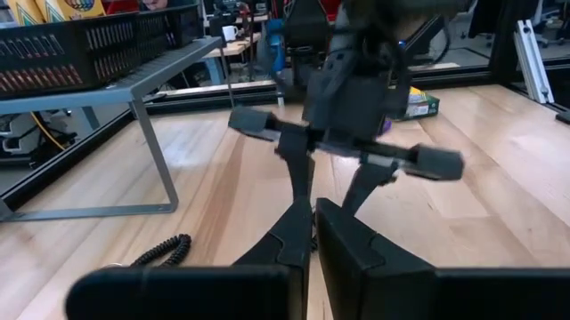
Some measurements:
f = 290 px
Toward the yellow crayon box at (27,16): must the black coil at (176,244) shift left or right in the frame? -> left
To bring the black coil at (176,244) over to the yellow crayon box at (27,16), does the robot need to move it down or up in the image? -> up
